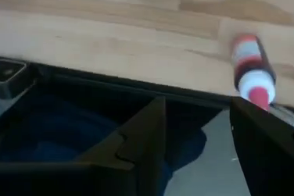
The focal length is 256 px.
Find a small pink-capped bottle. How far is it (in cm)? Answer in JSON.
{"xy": [252, 72], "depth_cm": 20.8}
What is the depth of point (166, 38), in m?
0.30
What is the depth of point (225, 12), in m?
0.28
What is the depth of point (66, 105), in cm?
35.3
